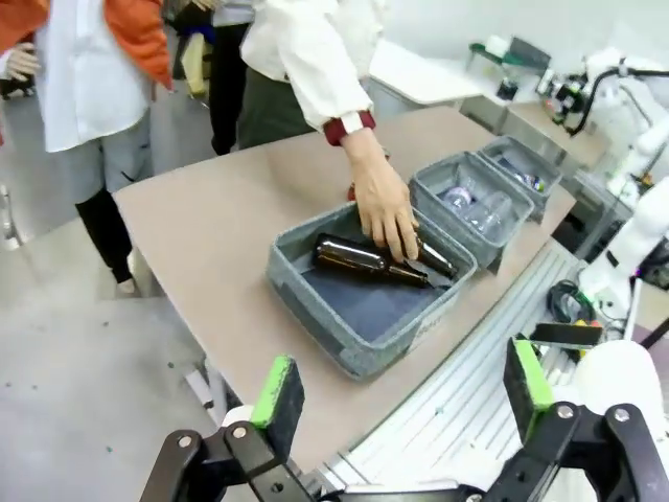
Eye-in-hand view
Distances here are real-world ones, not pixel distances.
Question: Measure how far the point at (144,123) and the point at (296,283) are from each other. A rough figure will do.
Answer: about 797 mm

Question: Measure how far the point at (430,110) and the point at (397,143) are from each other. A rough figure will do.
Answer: about 360 mm

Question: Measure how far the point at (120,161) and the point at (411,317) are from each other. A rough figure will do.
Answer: about 919 mm

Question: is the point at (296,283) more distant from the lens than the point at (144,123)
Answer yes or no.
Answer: no

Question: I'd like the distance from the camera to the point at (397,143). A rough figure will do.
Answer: about 994 mm

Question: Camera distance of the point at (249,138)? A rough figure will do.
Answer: about 1020 mm

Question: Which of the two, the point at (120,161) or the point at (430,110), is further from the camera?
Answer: the point at (430,110)

